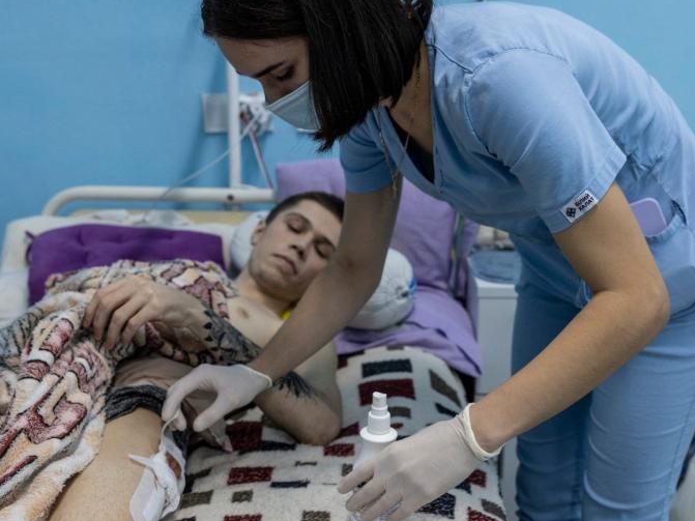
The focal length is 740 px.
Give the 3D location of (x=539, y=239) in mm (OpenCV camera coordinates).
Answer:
(290, -32, 1118)

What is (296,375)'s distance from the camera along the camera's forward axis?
4.68ft

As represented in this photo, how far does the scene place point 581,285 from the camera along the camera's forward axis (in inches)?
43.4

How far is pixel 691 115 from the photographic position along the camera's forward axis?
2259 millimetres

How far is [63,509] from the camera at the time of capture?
1.00m

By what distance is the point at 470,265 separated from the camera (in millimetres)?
2190

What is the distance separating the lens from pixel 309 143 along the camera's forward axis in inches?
93.9

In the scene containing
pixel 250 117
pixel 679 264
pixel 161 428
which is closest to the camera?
pixel 679 264

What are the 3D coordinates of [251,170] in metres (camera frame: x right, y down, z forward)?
(-0.31, -0.29, 2.40)

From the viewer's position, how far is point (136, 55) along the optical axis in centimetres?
230

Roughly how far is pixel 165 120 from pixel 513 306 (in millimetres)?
1229

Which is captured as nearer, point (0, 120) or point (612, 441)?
point (612, 441)

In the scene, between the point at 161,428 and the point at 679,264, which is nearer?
the point at 679,264

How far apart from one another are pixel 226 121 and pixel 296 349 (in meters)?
1.23

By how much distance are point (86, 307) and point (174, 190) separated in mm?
994

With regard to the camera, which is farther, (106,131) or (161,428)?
(106,131)

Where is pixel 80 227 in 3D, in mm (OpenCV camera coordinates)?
(-748, -93, 2073)

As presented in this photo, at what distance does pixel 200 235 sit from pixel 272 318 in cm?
53

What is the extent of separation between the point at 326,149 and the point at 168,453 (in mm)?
548

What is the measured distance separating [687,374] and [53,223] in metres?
1.76

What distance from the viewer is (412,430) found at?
1.40 metres

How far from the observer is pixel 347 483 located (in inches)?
38.6

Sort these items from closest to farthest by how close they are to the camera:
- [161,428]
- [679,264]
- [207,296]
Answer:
1. [679,264]
2. [161,428]
3. [207,296]
